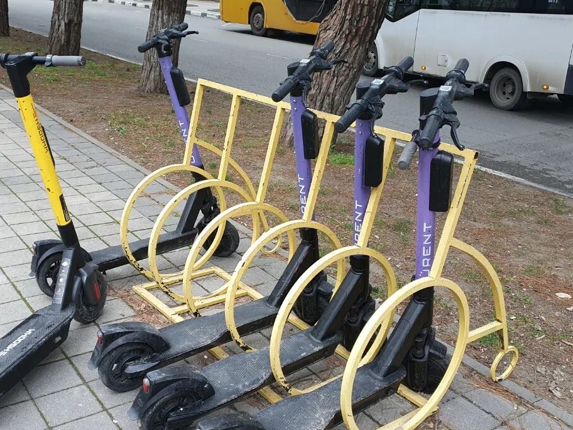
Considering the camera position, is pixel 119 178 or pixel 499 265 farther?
pixel 119 178

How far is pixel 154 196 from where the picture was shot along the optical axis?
5.56 meters

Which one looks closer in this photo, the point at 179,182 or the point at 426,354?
the point at 426,354

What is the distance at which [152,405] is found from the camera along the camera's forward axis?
8.22ft

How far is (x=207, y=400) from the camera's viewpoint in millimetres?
2655

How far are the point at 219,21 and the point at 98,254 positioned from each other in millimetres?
22391

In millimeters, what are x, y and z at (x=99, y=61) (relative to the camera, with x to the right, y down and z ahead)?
(-3838, -3146, 12793)

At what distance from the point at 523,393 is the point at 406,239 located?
79.6 inches

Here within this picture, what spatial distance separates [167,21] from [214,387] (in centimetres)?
751

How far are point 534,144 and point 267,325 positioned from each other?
669 centimetres

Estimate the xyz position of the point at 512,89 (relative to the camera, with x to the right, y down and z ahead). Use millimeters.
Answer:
(3846, -2123, 10840)

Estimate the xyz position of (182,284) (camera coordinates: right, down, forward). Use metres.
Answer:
(-0.67, 0.44, 3.94)

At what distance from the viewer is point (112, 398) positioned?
9.44ft

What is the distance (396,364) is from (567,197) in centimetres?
439

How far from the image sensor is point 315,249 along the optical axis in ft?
11.0

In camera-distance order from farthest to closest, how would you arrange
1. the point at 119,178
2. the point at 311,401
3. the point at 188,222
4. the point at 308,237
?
the point at 119,178 → the point at 188,222 → the point at 308,237 → the point at 311,401

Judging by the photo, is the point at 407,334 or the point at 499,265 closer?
the point at 407,334

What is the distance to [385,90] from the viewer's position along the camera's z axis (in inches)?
111

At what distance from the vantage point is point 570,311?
158 inches

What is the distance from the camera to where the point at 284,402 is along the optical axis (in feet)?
8.77

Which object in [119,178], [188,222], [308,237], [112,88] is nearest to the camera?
[308,237]

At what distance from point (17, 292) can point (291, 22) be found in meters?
15.6

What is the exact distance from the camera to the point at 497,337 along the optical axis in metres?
3.65
